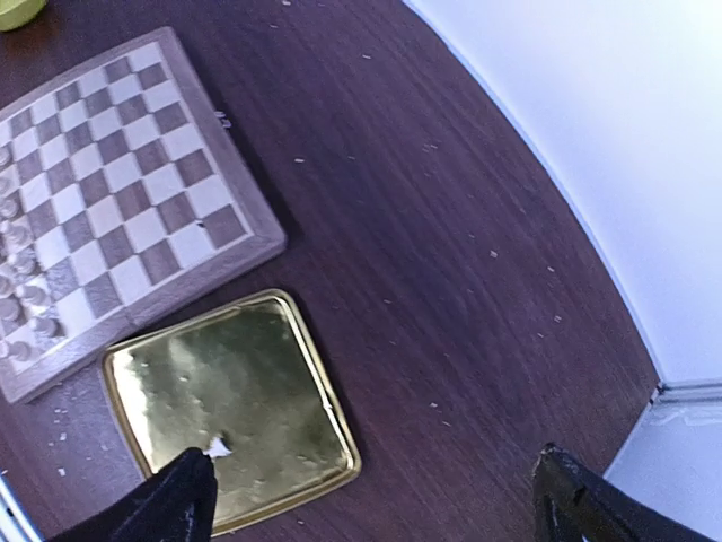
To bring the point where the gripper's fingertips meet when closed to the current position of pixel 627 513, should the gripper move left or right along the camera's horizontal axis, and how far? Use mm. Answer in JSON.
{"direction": "right", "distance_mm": 50}

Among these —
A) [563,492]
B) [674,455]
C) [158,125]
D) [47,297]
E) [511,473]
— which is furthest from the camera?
[674,455]

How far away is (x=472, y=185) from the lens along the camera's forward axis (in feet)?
1.362

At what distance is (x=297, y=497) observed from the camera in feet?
0.916

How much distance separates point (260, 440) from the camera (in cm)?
28.5

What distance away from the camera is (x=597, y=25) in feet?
1.052

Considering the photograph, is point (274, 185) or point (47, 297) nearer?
point (47, 297)

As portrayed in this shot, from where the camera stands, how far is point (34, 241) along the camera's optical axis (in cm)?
24.2

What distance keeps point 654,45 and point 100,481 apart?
678 millimetres

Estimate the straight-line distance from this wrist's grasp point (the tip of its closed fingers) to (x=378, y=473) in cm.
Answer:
24.9

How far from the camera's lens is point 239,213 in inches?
11.76

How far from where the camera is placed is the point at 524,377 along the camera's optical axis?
1.226 feet

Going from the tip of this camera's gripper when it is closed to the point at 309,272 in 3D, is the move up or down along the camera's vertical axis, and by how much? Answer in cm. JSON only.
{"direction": "up", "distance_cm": 5.0}

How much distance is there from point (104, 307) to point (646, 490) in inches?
25.21

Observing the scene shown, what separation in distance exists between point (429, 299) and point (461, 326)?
0.043 meters

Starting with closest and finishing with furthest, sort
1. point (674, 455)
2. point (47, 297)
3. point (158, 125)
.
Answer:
point (47, 297) < point (158, 125) < point (674, 455)

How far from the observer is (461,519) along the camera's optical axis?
315mm

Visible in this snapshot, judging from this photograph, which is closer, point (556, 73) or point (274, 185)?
point (274, 185)

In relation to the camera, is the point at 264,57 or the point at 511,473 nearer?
the point at 511,473

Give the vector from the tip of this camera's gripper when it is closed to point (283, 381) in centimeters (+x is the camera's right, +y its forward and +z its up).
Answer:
(-7.0, 21.1, -3.9)

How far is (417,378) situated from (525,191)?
265 mm

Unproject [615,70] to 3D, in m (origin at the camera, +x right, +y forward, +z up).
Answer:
(0.286, 0.337, 0.227)

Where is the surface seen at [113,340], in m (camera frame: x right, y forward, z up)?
(-0.196, 0.249, -0.056)

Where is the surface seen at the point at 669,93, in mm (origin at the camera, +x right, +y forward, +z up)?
(331, 298, 191)

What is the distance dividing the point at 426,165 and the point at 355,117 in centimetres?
9.3

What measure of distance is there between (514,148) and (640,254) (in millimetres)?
227

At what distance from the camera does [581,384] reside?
0.396m
